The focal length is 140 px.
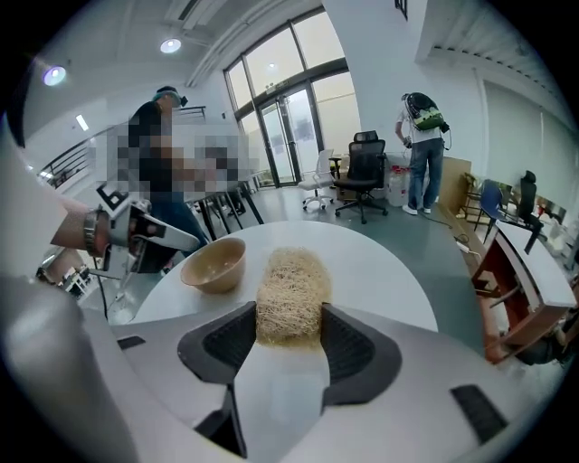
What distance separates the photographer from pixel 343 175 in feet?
6.117

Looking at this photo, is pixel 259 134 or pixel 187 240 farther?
pixel 259 134

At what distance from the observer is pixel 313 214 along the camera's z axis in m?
1.935

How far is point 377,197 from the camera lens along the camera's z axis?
195.6 centimetres

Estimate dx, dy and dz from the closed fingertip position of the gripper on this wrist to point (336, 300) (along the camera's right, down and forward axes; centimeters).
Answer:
(6.9, 3.6, 5.9)

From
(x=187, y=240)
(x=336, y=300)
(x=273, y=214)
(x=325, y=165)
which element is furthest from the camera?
(x=273, y=214)

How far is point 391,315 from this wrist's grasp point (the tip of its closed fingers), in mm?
138

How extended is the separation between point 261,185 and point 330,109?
2.900m

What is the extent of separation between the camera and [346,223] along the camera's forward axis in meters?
1.553

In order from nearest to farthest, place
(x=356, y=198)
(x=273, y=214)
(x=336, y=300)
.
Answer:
1. (x=336, y=300)
2. (x=356, y=198)
3. (x=273, y=214)

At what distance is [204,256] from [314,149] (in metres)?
3.347

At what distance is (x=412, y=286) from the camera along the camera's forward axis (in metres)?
0.148

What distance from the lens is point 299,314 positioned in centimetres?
8.6

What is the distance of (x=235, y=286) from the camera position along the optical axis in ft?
0.712

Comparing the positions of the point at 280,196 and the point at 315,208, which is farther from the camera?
the point at 280,196

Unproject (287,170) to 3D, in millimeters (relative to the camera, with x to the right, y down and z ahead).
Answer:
(-78, -1716, 3480)

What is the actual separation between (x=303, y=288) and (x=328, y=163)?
2.063 metres

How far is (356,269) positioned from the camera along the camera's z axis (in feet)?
0.662

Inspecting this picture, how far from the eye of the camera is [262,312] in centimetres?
8.8

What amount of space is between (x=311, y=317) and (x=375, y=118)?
297.1 cm

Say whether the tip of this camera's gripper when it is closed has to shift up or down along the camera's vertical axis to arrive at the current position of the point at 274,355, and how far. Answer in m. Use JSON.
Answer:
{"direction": "down", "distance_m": 0.079}

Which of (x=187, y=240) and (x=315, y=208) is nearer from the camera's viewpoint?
(x=187, y=240)

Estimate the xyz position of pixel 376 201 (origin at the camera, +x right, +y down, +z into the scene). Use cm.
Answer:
(134.1, -50.8, 187.6)

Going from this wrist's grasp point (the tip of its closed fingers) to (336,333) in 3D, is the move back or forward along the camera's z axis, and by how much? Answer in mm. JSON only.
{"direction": "back", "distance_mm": 31}

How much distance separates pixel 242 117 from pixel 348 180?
372.1cm

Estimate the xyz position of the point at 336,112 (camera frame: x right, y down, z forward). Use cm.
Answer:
(94.2, -244.6, 212.4)

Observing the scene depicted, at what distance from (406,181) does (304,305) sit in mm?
2206
